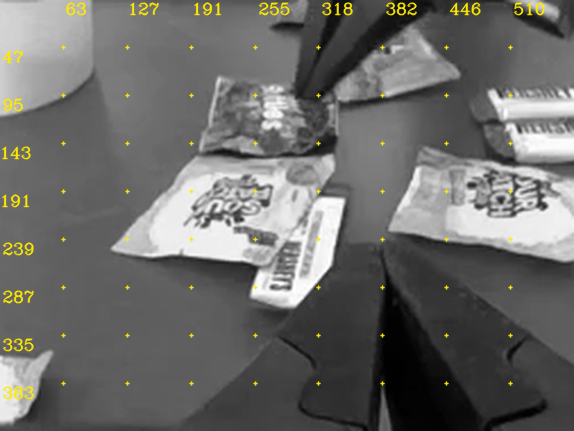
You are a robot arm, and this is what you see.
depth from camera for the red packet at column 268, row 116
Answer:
0.404 meters.
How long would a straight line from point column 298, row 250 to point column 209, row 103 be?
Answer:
0.155 meters.
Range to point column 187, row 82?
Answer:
0.451 meters.
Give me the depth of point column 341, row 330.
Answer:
0.077 meters.
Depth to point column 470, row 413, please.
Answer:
0.065 meters.
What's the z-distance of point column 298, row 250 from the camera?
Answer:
0.305 meters.
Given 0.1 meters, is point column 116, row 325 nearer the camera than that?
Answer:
No.
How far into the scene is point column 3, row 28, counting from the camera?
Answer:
0.387 meters.
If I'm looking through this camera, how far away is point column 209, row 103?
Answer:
0.428 meters.
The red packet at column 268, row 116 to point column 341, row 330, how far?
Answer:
0.335 meters.
